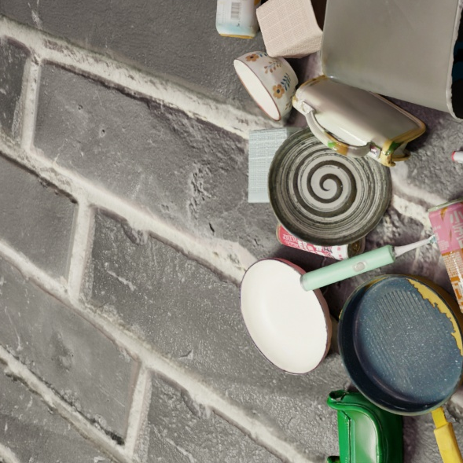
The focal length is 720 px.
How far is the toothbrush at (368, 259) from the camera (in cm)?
102.4
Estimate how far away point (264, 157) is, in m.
1.054
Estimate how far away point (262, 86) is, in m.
1.071
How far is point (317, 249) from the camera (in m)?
1.065
